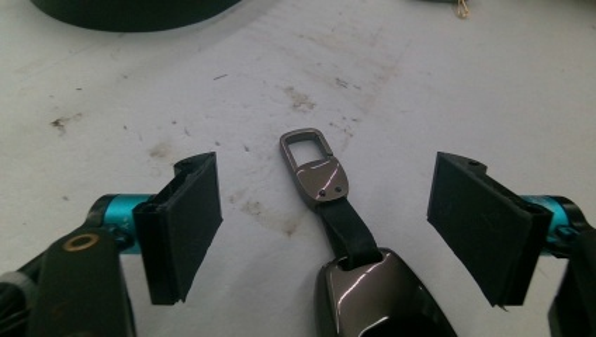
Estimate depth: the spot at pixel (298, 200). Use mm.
131
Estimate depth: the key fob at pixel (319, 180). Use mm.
129
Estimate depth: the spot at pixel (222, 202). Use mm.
126
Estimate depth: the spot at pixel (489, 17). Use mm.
254
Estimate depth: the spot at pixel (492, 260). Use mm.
73
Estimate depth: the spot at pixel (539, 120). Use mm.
180
